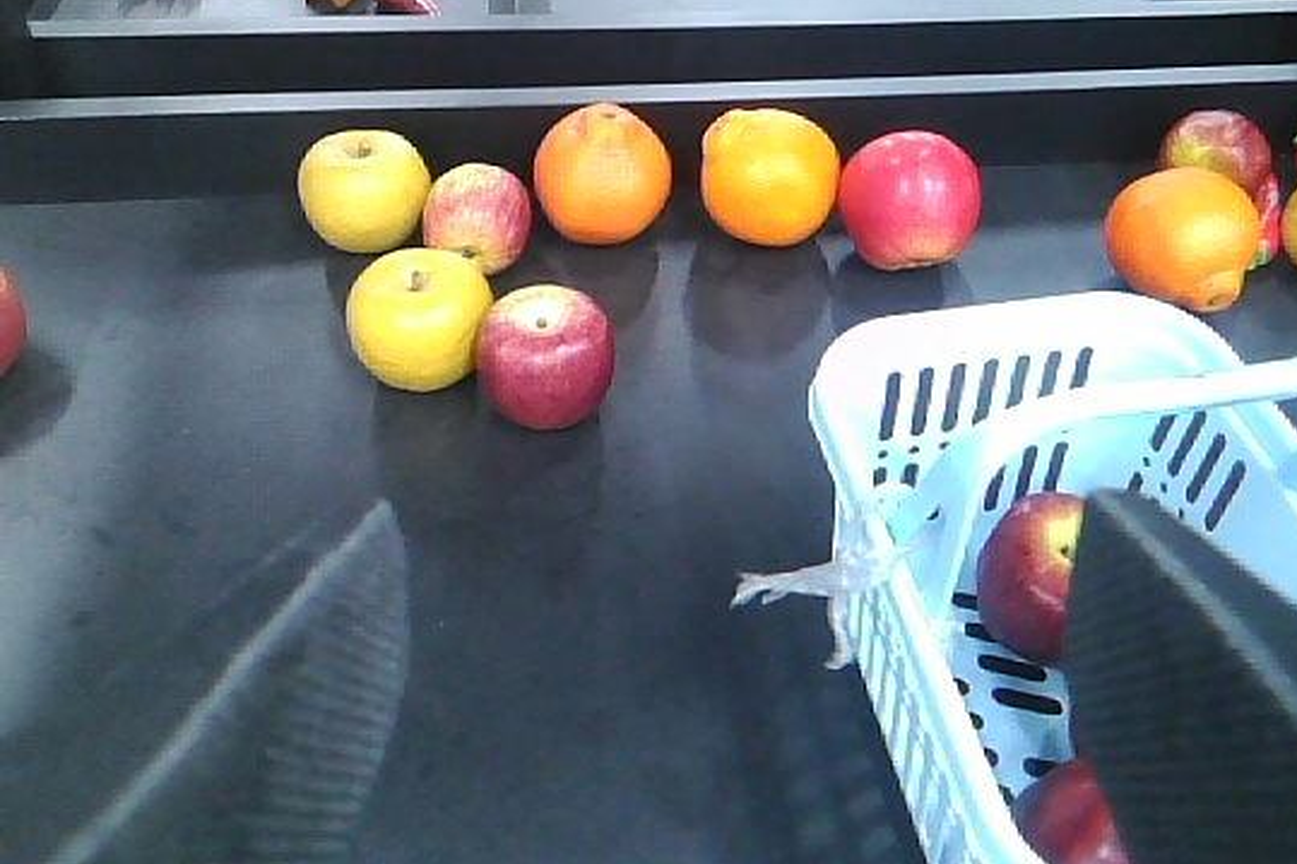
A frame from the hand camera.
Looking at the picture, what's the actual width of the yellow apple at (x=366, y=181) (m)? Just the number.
0.077
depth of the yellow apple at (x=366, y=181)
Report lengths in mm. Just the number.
745
